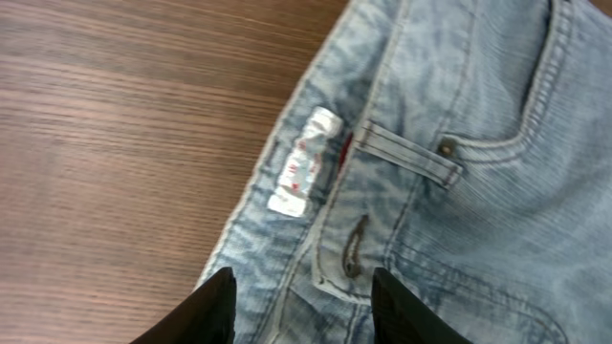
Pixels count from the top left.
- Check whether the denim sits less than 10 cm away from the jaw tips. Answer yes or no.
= No.
